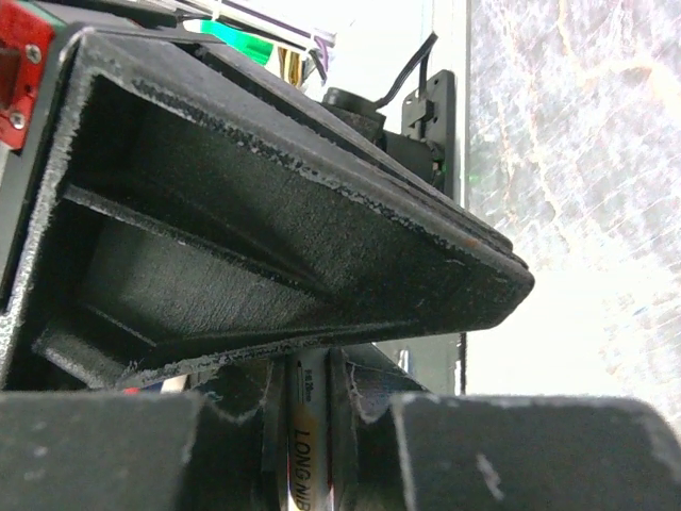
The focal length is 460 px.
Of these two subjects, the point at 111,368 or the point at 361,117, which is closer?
the point at 111,368

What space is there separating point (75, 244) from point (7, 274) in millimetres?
11

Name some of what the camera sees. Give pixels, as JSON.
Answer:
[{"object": "pen", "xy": [305, 468]}]

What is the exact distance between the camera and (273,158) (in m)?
0.07

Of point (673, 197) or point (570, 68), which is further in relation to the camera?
point (570, 68)

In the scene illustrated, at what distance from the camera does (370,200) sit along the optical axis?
0.253ft

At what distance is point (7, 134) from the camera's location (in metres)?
0.06

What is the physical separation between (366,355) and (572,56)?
0.31m

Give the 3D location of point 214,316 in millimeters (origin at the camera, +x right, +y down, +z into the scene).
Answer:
(-25, 12, 91)

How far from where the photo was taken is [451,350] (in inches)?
14.57

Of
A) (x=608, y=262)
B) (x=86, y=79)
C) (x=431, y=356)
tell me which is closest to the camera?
(x=86, y=79)

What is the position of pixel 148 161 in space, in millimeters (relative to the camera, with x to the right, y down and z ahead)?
(-33, -16, 77)

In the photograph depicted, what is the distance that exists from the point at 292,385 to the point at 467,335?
302 millimetres

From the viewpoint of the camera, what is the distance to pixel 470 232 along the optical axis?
9.8 cm

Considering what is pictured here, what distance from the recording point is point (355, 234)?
8.3cm

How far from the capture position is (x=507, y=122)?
364mm

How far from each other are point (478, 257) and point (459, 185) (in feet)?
1.07

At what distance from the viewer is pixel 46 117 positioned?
0.199ft
